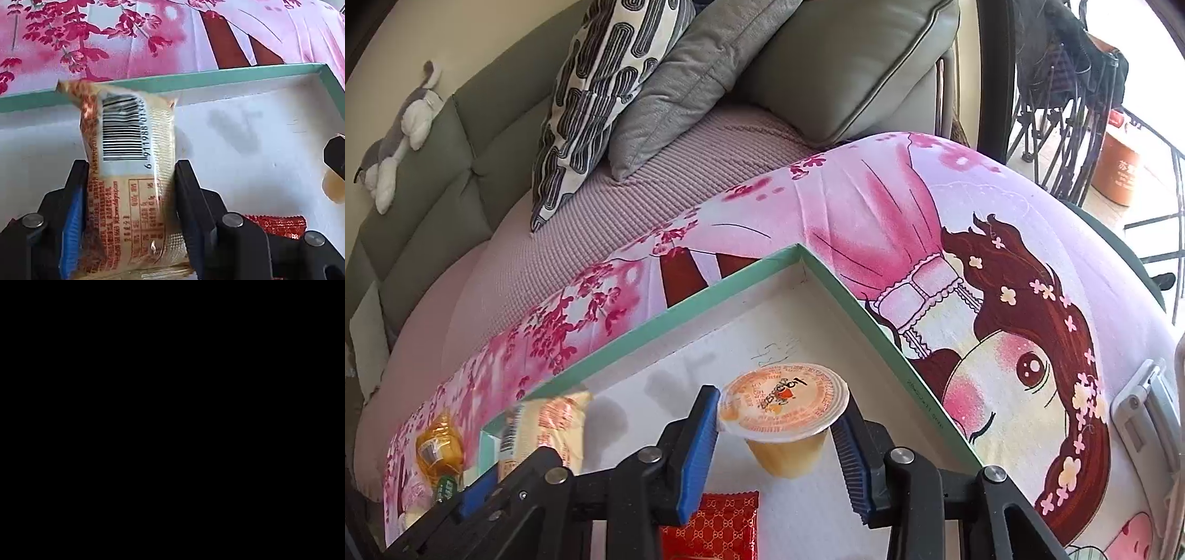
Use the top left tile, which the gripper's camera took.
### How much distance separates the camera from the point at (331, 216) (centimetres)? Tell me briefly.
The depth of the point at (331, 216) is 18.7 cm.

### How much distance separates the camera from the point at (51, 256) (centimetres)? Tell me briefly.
The depth of the point at (51, 256) is 6.8 cm.

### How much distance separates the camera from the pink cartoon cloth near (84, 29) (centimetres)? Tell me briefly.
The depth of the pink cartoon cloth near (84, 29) is 20.0 cm.

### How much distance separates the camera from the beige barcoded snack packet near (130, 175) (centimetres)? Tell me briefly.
The depth of the beige barcoded snack packet near (130, 175) is 9.7 cm.

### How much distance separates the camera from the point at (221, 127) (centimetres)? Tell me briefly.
The depth of the point at (221, 127) is 19.6 cm.

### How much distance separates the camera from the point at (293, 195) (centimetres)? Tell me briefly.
The depth of the point at (293, 195) is 18.7 cm.

